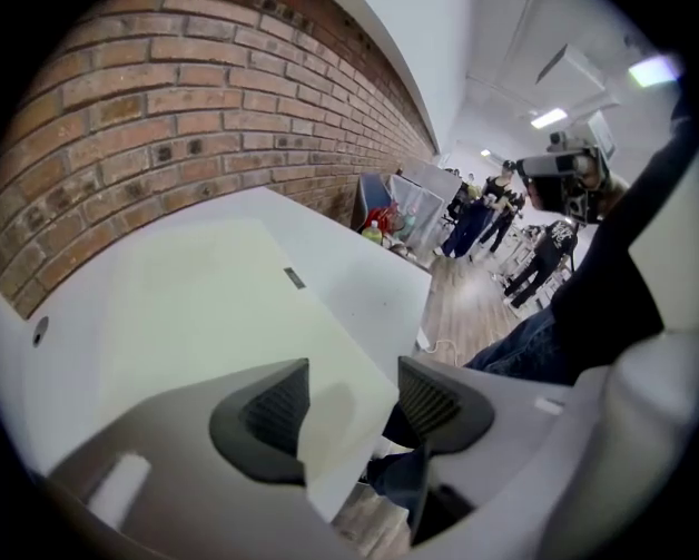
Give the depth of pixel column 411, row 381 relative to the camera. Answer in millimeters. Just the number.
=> 78
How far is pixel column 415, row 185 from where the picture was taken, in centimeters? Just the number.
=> 147.5
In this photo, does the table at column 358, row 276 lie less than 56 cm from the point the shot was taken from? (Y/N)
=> Y.
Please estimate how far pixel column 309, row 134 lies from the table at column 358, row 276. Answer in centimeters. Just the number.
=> 61.6
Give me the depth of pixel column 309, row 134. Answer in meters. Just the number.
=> 0.514
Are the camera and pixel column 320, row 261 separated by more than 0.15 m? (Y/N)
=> Y.
